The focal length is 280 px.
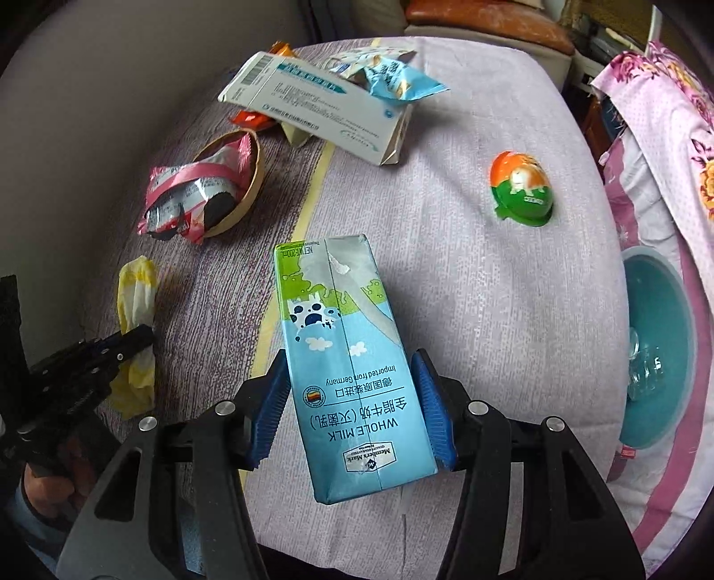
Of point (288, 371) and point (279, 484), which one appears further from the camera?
point (279, 484)

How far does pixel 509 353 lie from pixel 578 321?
0.190ft

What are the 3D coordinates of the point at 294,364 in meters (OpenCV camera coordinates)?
(-0.022, 0.029, 0.101)

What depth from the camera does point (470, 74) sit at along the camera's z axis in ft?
0.745

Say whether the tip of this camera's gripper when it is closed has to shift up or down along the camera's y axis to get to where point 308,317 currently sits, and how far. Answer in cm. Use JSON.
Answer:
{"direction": "up", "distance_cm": 2.5}

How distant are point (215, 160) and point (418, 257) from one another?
160 millimetres

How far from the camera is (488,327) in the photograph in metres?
0.146

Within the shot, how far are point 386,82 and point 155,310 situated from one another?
0.286 metres

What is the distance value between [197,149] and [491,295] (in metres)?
0.350

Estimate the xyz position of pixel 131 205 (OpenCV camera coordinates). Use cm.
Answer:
(-30.6, -11.4, 27.6)

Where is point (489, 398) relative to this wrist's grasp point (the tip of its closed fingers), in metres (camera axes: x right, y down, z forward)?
(0.077, 0.026, 0.004)

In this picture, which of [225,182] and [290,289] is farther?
[225,182]

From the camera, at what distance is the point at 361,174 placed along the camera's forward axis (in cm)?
20.1

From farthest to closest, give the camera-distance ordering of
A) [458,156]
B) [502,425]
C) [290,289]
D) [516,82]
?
1. [516,82]
2. [458,156]
3. [290,289]
4. [502,425]

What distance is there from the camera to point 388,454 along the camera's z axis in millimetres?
84

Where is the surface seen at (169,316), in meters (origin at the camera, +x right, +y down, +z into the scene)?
(-0.157, 0.024, 0.197)

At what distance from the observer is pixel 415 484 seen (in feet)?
0.410

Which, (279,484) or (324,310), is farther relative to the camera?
(279,484)

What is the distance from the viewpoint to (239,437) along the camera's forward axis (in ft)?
0.221

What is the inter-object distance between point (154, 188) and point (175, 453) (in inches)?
7.74

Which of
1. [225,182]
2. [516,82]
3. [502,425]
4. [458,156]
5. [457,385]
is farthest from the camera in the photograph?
[516,82]

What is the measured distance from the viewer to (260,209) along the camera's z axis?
0.211m

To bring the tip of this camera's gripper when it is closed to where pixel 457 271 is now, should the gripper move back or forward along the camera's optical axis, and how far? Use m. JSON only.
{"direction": "forward", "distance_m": 0.032}

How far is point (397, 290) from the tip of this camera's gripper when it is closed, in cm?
5.7

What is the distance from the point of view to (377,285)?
113 millimetres

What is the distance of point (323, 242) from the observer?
0.122 meters

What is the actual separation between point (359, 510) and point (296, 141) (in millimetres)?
283
